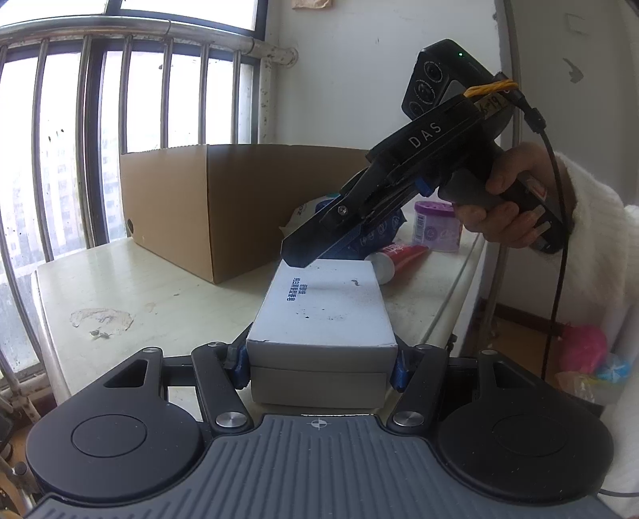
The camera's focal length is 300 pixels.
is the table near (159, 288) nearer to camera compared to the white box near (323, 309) no
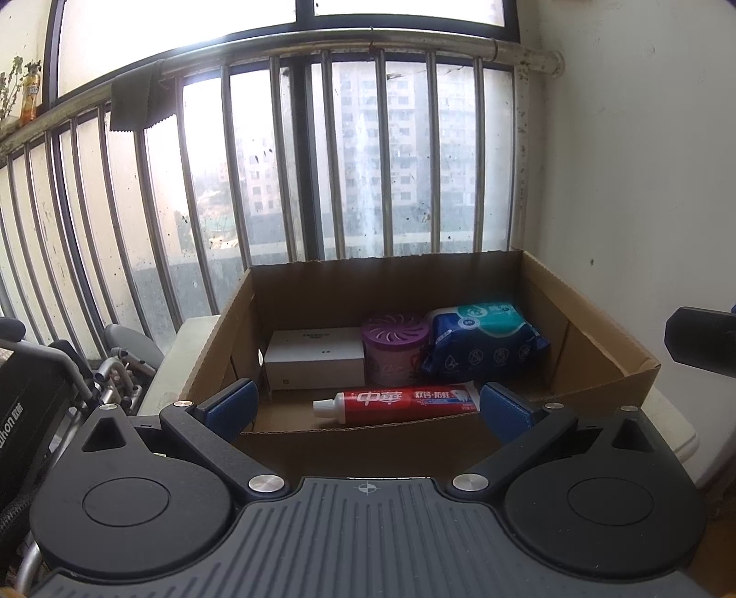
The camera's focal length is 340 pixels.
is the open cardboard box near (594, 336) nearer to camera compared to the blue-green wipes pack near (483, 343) yes
